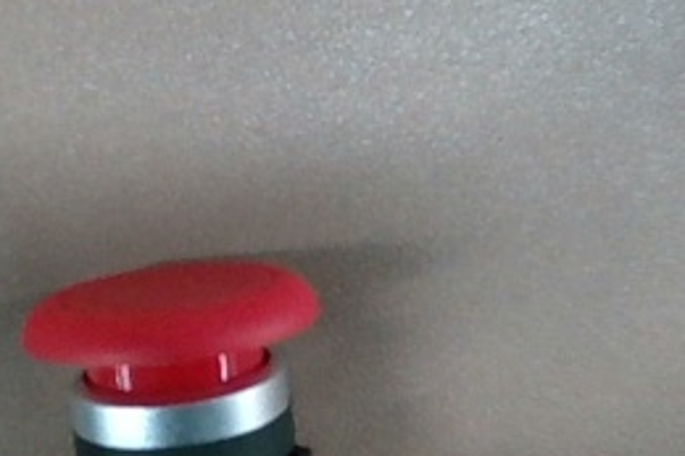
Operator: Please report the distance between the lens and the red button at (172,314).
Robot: 129 millimeters
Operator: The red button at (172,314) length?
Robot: 36 millimeters
